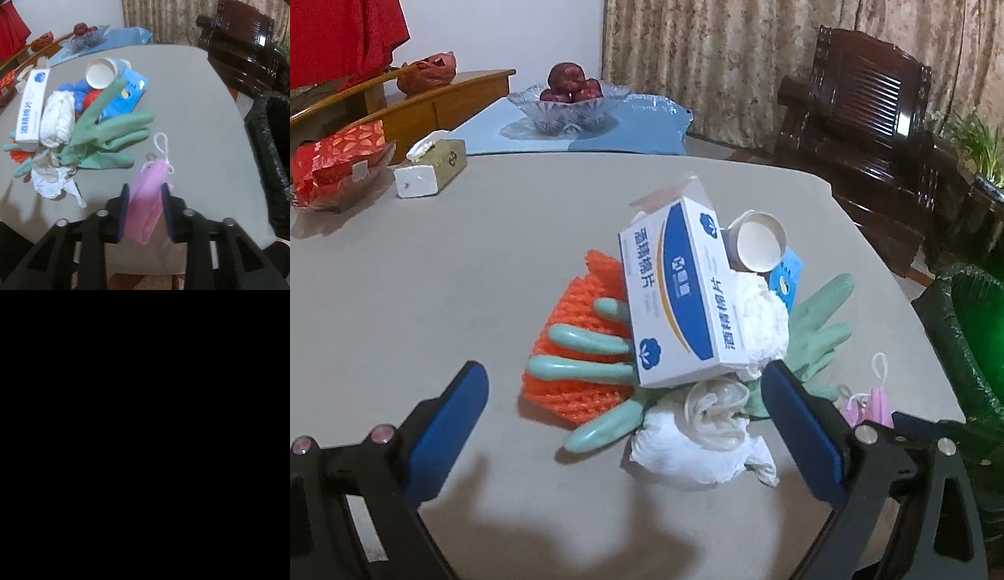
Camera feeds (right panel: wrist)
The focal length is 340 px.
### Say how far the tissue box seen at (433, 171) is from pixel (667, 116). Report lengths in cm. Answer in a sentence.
Measured point to point, the tissue box seen at (433, 171) and pixel (667, 116) are 60.0 centimetres apart.

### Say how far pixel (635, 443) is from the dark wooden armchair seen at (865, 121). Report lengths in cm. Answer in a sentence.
Measured point to point, pixel (635, 443) and the dark wooden armchair seen at (865, 121) are 198.6 centimetres apart.

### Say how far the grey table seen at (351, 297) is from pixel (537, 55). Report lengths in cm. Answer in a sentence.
Measured point to point, the grey table seen at (351, 297) and pixel (537, 55) are 209.3 centimetres apart.

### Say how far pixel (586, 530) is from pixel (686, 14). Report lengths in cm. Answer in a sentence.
Measured point to point, pixel (586, 530) and pixel (686, 14) are 255.3 centimetres apart.

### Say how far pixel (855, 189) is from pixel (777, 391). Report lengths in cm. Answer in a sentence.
Measured point to point, pixel (855, 189) and pixel (777, 391) are 142.4 centimetres apart.

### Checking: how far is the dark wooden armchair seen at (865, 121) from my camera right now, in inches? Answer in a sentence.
The distance from the camera to the dark wooden armchair seen at (865, 121) is 55.0 inches.

